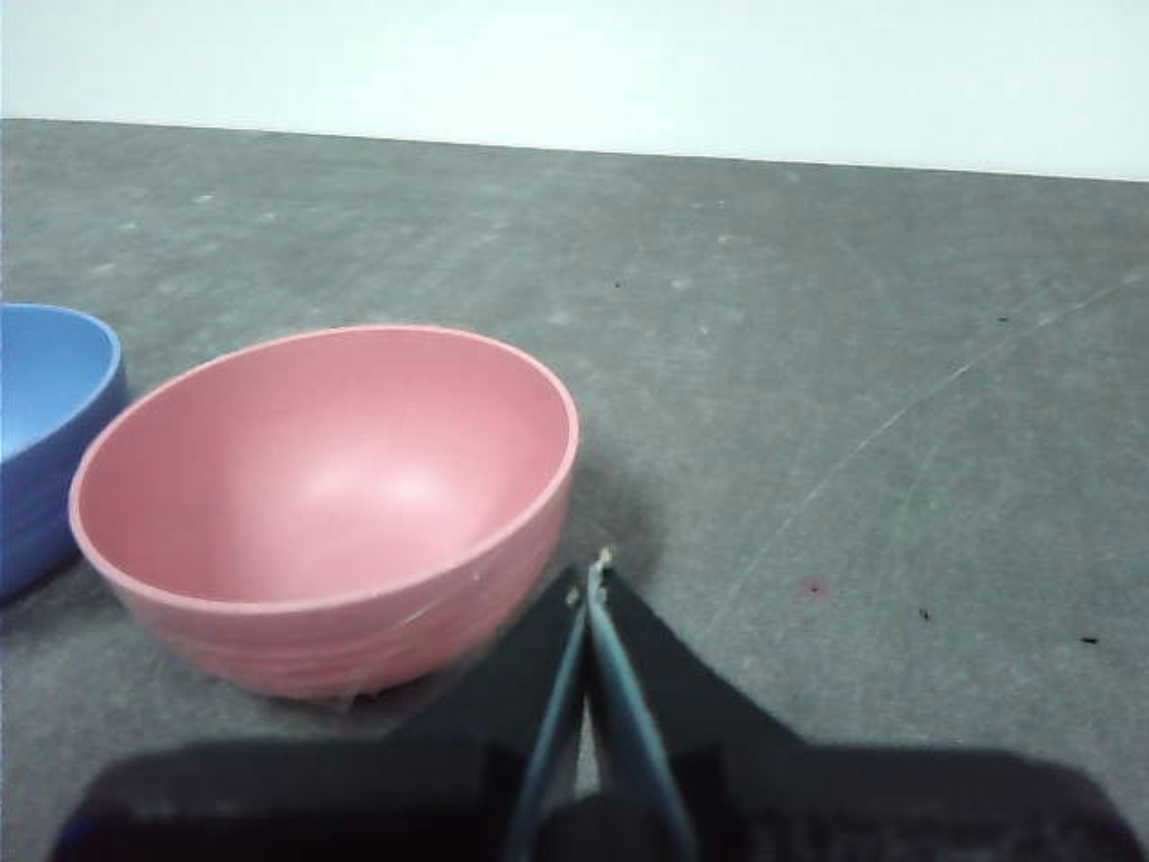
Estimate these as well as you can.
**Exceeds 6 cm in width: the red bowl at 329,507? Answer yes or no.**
Yes

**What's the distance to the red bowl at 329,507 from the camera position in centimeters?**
Approximately 31.3 cm

